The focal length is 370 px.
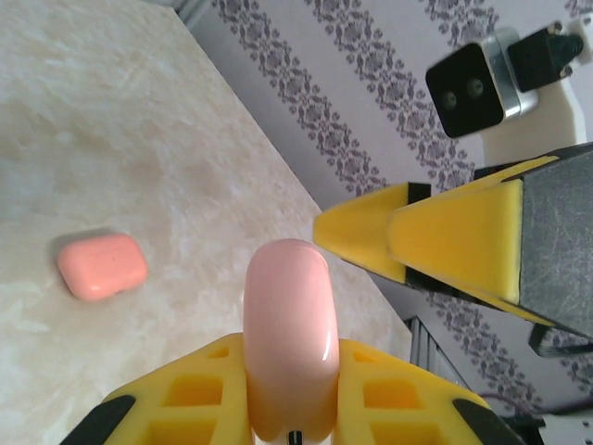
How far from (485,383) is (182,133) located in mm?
716

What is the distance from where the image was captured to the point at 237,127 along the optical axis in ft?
1.845

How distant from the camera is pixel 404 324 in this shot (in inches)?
25.56

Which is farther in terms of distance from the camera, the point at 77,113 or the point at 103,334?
the point at 77,113

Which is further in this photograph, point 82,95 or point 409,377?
point 82,95

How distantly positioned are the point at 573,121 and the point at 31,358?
12.13 inches

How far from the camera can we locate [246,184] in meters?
0.495

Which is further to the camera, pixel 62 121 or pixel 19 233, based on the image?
pixel 62 121

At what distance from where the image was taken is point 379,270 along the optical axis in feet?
0.664

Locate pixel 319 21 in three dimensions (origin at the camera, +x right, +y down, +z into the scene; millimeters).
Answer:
(48, -340, 604)

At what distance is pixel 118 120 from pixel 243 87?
1.178 ft

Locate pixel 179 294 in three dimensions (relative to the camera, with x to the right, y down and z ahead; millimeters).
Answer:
(-97, 60, 317)

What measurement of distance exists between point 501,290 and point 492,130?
0.116 m

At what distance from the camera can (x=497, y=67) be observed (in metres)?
0.162

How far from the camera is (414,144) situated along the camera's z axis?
612 millimetres

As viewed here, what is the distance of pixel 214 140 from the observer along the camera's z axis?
492 millimetres

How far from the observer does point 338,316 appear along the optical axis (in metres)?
0.496

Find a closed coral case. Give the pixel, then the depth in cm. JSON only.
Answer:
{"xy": [102, 266], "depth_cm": 25.4}
